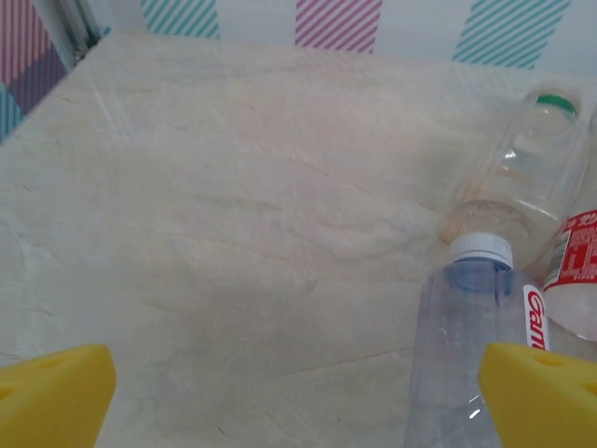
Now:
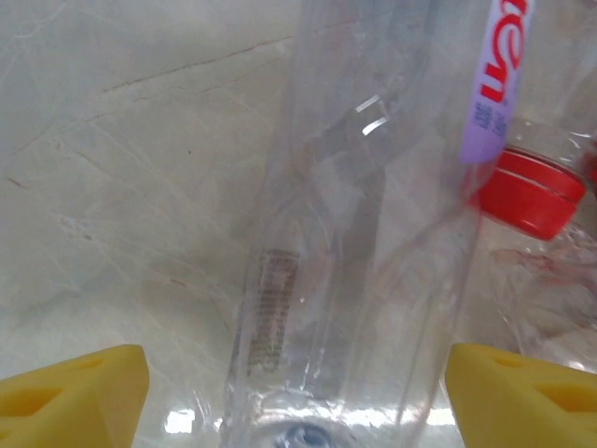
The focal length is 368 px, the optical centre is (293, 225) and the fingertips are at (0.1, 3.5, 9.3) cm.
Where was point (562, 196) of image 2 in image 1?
out of view
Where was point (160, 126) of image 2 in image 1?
[320, 400]
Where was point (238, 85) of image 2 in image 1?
[370, 377]
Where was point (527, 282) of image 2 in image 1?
out of view
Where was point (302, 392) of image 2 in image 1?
out of view
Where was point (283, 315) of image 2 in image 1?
out of view
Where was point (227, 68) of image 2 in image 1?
[363, 366]
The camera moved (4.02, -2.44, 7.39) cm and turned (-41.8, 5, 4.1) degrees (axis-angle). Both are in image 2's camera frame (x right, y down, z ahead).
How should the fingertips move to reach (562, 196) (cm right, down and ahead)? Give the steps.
Same point in image 1: out of view, so can't triangulate
Estimated depth ≈ 9.5 cm
Right of the camera ≈ 7.1 cm
Down from the camera ≈ -0.8 cm
Offset = (right, down, depth) − fingertips = (7.1, -0.8, 9.5) − (0.1, 3.5, 9.3) = (7.0, -4.3, 0.2) cm
Between the fingers? no
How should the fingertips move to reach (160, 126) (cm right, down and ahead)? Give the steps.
Same point in image 1: (320, 400)
Lens distortion: small
Corrected for the turn = (320, 400) rotated by (41.8, -5, -4.1) degrees = (288, 116)
Disparity in x = 288 − 160 = 128 px
Pixels from centre = 288 − 293 = -5 px
Depth = (focal length × move right − pixels from centre × move ahead) ÷ disparity = (368 × 4.02 − (-5) × 7.39) ÷ 128 = (1479.36 − (-36.95)) ÷ 128 = 1516.31 ÷ 128 = 11.8 cm
Right of the camera = (x − centre x) × depth ÷ focal length = (160 − 293) × 11.8 ÷ 368 = -4.3 cm
Down from the camera = (y − centre y) × depth ÷ focal length = (126 − 225) × 11.8 ÷ 368 = -3.2 cm
Offset = (right, down, depth) − fingertips = (-4.3, -3.2, 11.8) − (0.1, 3.5, 9.3) = (-4.4, -6.7, 2.5) cm
Between the fingers? no
